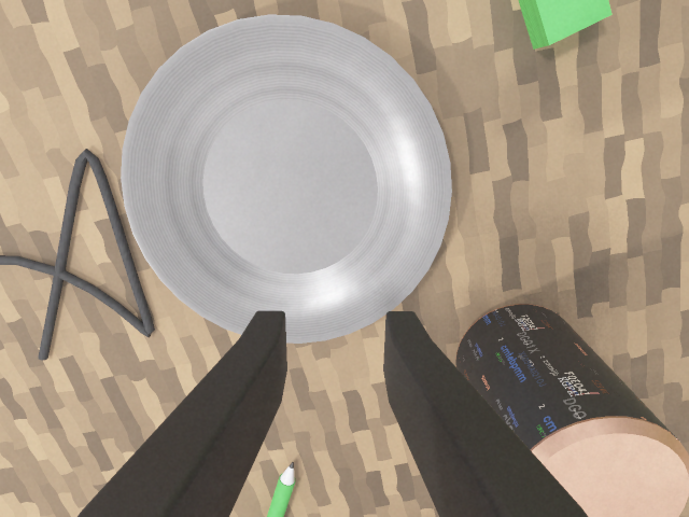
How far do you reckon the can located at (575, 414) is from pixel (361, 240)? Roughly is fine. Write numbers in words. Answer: One hundred thirty-four millimetres.
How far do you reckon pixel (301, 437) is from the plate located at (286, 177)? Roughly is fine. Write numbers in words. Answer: One hundred seventy-nine millimetres.
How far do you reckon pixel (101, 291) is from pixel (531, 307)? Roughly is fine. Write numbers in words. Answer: Two hundred fifty-five millimetres.
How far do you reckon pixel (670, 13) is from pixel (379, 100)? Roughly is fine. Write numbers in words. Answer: One hundred forty-eight millimetres.
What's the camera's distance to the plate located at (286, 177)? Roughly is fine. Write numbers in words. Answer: Two hundred forty-eight millimetres.
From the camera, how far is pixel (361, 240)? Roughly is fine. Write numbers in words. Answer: Two hundred sixty millimetres.
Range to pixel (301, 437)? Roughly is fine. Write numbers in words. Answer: Three hundred twelve millimetres.
